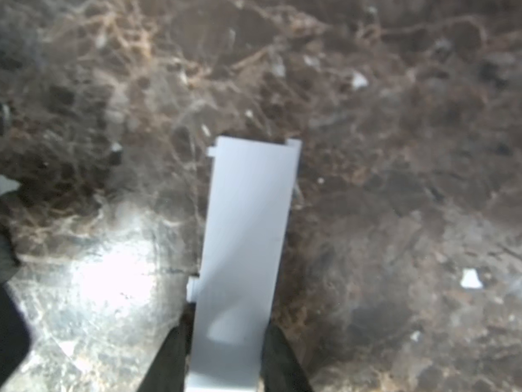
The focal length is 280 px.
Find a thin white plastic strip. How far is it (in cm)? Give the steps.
Pixel: (254, 167)
Opposite edges: (199, 277), (275, 286)
Size in the image = √((275 − 199)² + (286 − 277)²) = 77 px
Physical size ≈ 2.4 cm
Depth = focal length × physical size / size in the image = 280 × 2.4 / 77 = 8.7 cm
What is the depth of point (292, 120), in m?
0.082
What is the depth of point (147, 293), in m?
0.095
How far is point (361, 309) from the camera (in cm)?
9.2
